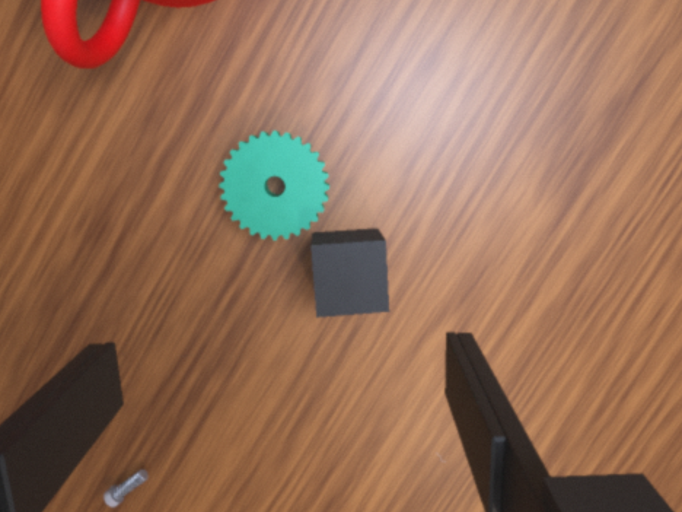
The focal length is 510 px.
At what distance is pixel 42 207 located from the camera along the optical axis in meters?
0.245

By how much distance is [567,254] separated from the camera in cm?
25.9

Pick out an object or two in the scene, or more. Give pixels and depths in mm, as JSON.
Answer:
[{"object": "gear", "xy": [254, 190], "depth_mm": 232}, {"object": "bolt", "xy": [126, 487], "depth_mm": 269}, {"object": "cube", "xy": [350, 272], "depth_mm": 223}]

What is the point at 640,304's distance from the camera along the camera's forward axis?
26.6 centimetres

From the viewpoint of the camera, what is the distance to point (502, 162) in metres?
0.247

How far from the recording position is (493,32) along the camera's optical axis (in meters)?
0.234

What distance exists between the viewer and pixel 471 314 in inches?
10.39

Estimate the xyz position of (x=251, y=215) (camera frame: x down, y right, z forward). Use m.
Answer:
(-0.019, -0.040, 0.234)

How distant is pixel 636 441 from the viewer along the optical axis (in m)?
0.284

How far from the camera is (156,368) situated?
26.4 centimetres

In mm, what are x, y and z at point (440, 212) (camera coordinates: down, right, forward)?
(-22, 50, 252)
